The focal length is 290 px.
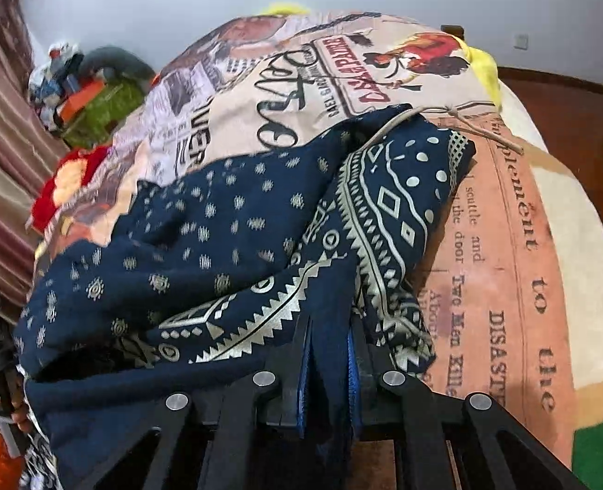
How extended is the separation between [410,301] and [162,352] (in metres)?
0.13

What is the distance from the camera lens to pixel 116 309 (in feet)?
0.40

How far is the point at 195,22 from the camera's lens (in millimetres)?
1109

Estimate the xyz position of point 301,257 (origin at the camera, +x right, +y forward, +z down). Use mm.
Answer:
(0, 179, 8)

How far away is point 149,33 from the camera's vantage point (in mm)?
1125

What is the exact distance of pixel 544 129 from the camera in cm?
86.5

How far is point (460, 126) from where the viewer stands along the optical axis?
8.28 inches

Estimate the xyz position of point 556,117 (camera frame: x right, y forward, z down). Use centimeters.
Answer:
(123.1, 87.2, -64.3)

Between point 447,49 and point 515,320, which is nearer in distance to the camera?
point 515,320

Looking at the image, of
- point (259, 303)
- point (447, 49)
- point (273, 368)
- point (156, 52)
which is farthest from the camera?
point (156, 52)

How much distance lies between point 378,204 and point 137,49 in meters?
1.88

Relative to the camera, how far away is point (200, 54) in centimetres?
60.3

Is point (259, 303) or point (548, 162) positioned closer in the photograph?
point (259, 303)

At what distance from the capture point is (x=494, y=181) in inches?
6.67

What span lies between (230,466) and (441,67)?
442 mm

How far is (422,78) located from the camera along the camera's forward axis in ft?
1.00

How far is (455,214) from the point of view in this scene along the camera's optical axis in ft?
0.56

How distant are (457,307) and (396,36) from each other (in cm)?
47.3

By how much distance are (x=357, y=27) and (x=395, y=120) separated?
406 mm

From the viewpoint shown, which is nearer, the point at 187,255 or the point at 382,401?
the point at 382,401

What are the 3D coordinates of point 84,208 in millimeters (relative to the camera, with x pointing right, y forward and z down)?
(-416, 427, -70)

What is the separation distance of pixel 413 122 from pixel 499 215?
0.10 meters

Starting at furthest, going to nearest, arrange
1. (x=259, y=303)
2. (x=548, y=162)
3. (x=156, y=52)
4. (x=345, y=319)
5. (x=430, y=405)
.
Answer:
(x=156, y=52) > (x=548, y=162) > (x=259, y=303) > (x=345, y=319) > (x=430, y=405)
